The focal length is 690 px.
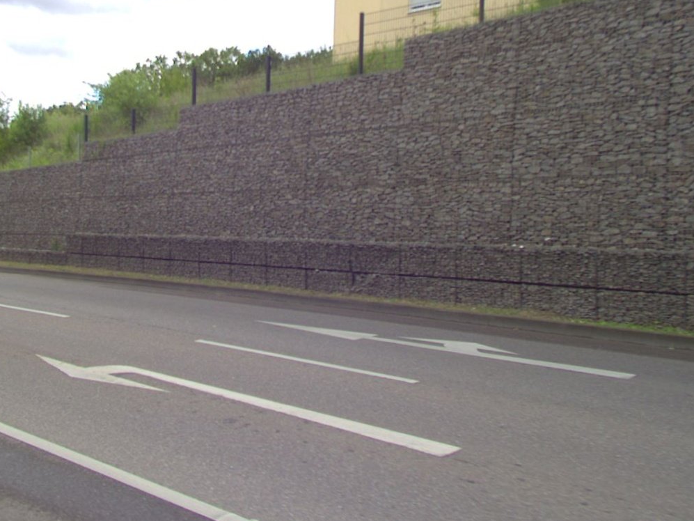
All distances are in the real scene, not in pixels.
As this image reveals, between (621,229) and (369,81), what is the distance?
4.86m

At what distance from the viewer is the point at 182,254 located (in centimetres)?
1486

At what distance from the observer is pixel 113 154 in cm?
1710

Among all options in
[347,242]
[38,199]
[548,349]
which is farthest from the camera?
[38,199]

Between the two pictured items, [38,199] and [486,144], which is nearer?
[486,144]

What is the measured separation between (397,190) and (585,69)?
3.33 meters

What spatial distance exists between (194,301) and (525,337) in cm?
599

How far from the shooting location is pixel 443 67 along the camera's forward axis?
11.7 meters

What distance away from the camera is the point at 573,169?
33.8 feet

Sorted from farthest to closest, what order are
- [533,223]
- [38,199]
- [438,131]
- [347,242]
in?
[38,199] → [347,242] → [438,131] → [533,223]

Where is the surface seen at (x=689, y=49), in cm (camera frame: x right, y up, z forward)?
(422, 260, 956)

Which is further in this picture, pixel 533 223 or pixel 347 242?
pixel 347 242

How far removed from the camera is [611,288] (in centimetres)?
970

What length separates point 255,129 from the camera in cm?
1412

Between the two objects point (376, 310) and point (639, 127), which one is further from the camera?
point (376, 310)

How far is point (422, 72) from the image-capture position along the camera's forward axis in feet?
39.0

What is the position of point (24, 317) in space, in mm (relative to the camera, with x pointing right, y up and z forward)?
(-5177, -927, 10563)

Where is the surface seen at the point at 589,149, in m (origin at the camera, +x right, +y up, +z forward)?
(3.26, 1.50, 10.24)

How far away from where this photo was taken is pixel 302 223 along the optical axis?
13.2m

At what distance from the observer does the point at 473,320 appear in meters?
10.1

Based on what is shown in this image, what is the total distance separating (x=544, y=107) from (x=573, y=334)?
130 inches

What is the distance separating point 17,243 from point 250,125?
32.8 ft

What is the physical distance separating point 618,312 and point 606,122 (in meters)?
2.46
